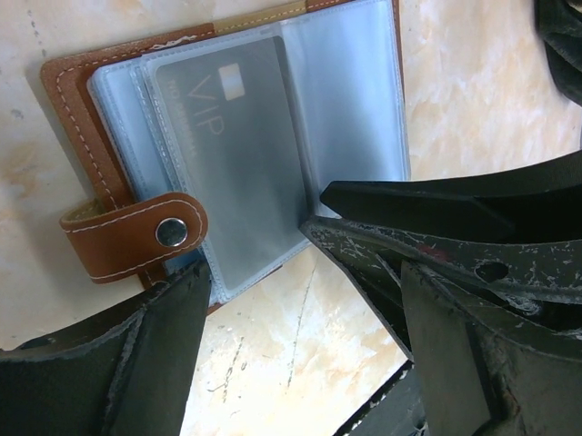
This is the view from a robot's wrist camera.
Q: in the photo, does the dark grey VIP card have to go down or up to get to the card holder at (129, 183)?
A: down
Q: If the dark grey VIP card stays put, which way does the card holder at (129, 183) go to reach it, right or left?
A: right
